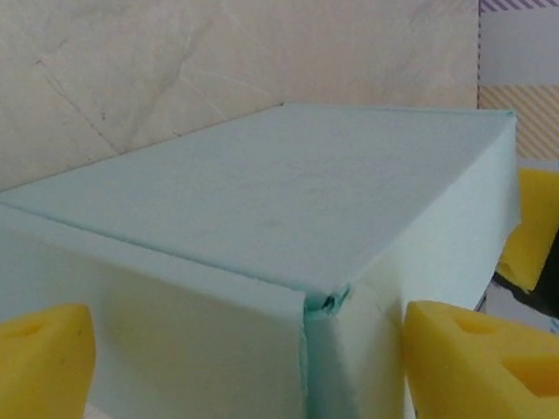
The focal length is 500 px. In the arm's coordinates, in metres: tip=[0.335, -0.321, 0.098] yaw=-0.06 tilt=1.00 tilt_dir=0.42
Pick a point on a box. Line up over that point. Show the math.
Box: pixel (286, 202)
Where the gripper would land: (245, 329)
Gap right in the image ≈ 0.022 m
Gap up in the image ≈ 0.019 m
Image right, in the arm's axes = (cos(yaw), sin(yaw)) = (cos(-0.06), sin(-0.06)) = (0.998, -0.060)
Image up, in the arm's axes = (-sin(yaw), cos(yaw)) = (0.060, 0.998)
Move = gap right × image right + gap up × image up = 0.022 × (0.998, -0.060) + 0.019 × (0.060, 0.998) = (0.023, 0.018) m
New position = tip + move = (0.335, -0.321) + (0.023, 0.018) = (0.358, -0.303) m
Distance to move = √(0.023² + 0.018²) = 0.029 m
Lined up already (within 0.02 m)? 0.029 ≥ 0.02, so no
